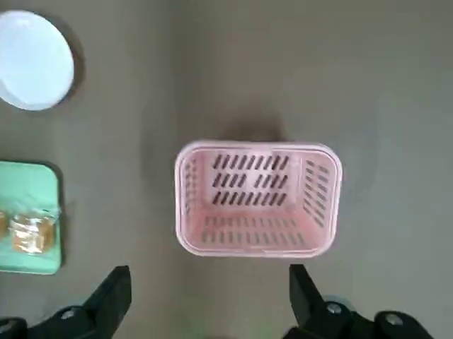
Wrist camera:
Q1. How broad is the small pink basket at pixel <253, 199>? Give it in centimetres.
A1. 27.3 centimeters

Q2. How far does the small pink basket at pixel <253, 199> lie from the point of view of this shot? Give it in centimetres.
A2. 61.6 centimeters

